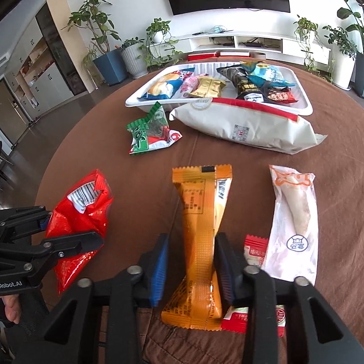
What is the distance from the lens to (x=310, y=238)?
0.09 metres

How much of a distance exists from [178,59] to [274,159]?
83.25 inches

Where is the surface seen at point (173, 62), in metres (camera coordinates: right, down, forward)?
(-0.124, -1.422, 1.675)

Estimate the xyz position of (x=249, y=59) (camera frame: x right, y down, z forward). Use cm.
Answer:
(17.9, -34.9, 36.2)

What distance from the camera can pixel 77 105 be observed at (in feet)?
7.36

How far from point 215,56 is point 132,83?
1.79m

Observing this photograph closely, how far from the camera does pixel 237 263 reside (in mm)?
76

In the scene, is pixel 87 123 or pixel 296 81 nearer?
pixel 296 81

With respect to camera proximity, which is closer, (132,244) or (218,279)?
(218,279)

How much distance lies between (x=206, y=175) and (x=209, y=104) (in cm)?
10.0

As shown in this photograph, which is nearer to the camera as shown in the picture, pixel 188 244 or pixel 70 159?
pixel 188 244

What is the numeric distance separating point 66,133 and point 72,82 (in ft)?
4.88

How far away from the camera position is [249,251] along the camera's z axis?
4.07 inches

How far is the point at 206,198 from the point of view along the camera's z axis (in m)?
0.10

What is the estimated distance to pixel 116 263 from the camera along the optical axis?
13.2cm

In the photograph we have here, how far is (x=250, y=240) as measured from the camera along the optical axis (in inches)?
4.29

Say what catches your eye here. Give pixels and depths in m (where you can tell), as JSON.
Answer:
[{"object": "round brown table", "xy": [359, 196]}, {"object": "orange snack bar", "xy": [202, 224], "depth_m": 0.096}, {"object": "white shelf", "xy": [261, 42]}, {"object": "green packet", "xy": [149, 132], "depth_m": 0.208}, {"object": "pale long packet", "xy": [295, 221], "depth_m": 0.101}, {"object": "small red-and-white sachet", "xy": [256, 249], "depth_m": 0.103}]

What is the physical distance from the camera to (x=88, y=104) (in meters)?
2.01
